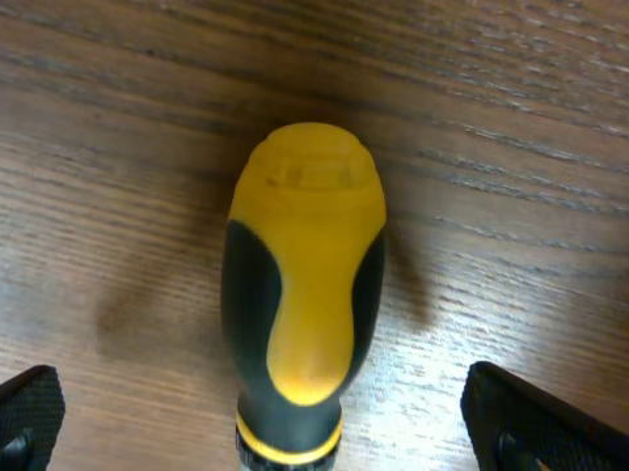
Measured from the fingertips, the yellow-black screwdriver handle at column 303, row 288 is 3.8 centimeters away.
